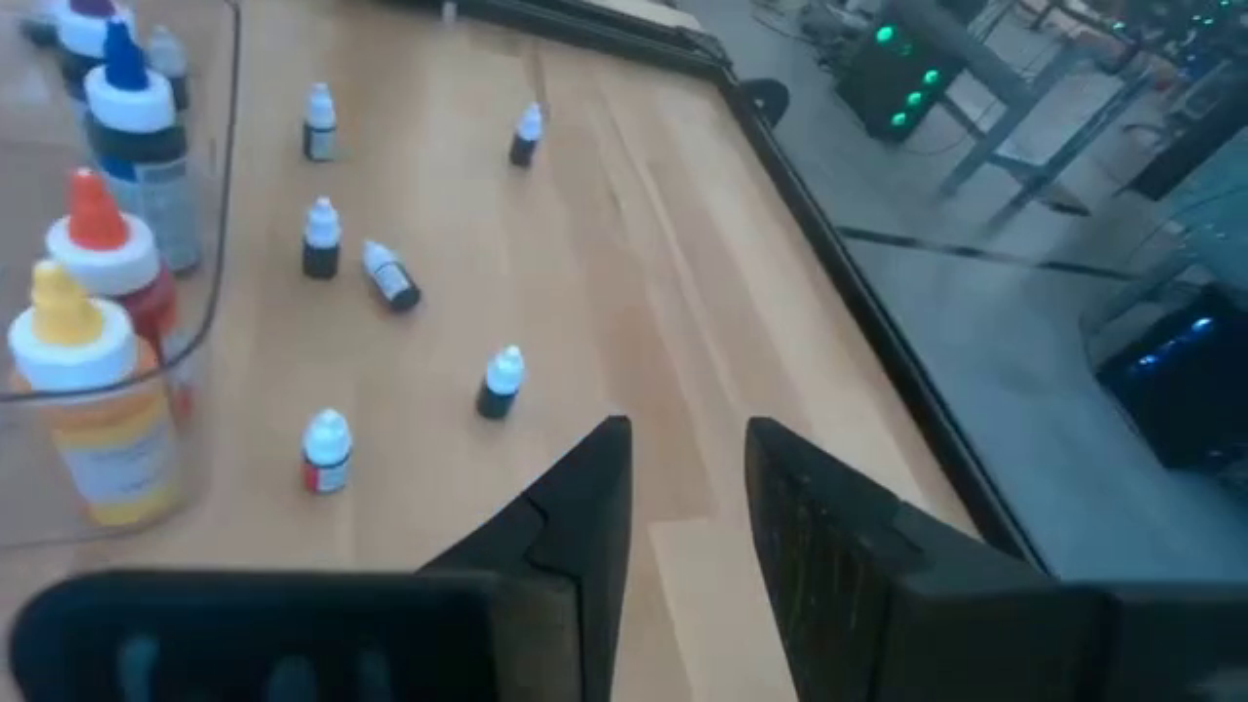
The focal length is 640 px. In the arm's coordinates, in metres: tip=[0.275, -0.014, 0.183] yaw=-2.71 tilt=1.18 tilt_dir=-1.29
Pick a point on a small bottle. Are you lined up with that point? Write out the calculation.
Small bottle: pixel (504, 371)
Going straight down, the gripper lands: below the picture
Error right in the picture ≈ -0.019 m
Error up in the picture ≈ 0.151 m
Picture right, in the arm's axes = (cos(yaw), sin(yaw)) = (cos(-2.71), sin(-2.71)) = (-0.908, -0.418)
Picture up, in the arm's axes = (-sin(yaw), cos(yaw)) = (0.418, -0.908)
Move = error right * picture right + error up * picture up = -0.019 * (-0.908, -0.418) + 0.151 * (0.418, -0.908) = (0.080, -0.129) m
Goal = tip + move = (0.275, -0.014) + (0.080, -0.129) = (0.355, -0.143) m
Length of the move = sqrt(0.080^2 + (-0.129)^2) = 0.152 m
Lined up (within 0.02 m)? 0.152 >= 0.02, so no
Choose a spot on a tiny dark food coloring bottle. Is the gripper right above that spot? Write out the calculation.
Tiny dark food coloring bottle: pixel (326, 435)
Going straight down, the gripper lands: below the picture
Error right in the picture ≈ -0.083 m
Error up in the picture ≈ 0.092 m
Picture right, in the arm's axes = (cos(yaw), sin(yaw)) = (cos(-2.71), sin(-2.71)) = (-0.908, -0.418)
Picture up, in the arm's axes = (-sin(yaw), cos(yaw)) = (0.418, -0.908)
Move = error right * picture right + error up * picture up = -0.083 * (-0.908, -0.418) + 0.092 * (0.418, -0.908) = (0.114, -0.049) m
Goal = tip + move = (0.275, -0.014) + (0.114, -0.049) = (0.389, -0.063) m
Length of the move = sqrt(0.114^2 + (-0.049)^2) = 0.124 m
Lined up (within 0.02 m)? 0.124 >= 0.02, so no
